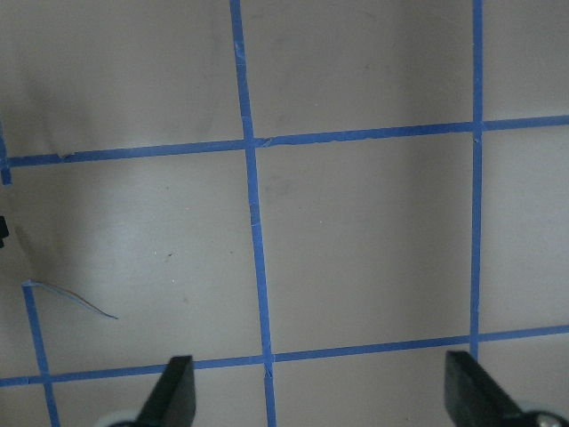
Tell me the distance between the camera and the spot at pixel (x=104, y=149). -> 41.4cm
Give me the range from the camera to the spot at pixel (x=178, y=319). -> 45.3cm
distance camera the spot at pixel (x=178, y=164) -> 42.1cm
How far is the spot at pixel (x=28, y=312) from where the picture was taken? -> 44.2cm
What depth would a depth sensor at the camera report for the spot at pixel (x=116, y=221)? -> 42.9cm
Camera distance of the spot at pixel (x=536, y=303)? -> 47.4cm
